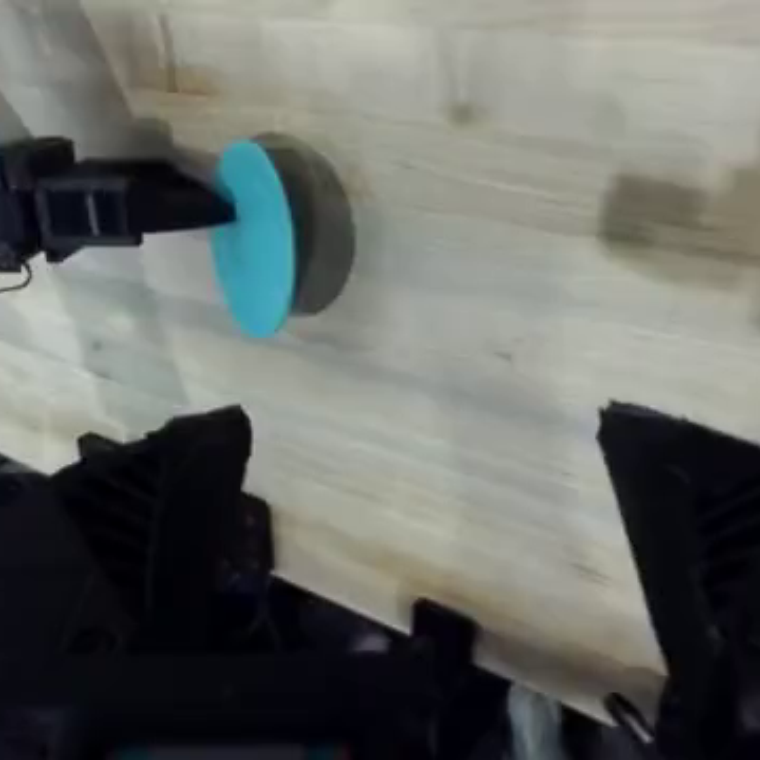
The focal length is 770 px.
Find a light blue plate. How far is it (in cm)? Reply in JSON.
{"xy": [252, 241], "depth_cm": 46.0}
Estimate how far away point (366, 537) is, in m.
0.54
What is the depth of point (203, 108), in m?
0.47
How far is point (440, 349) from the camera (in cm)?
44.9
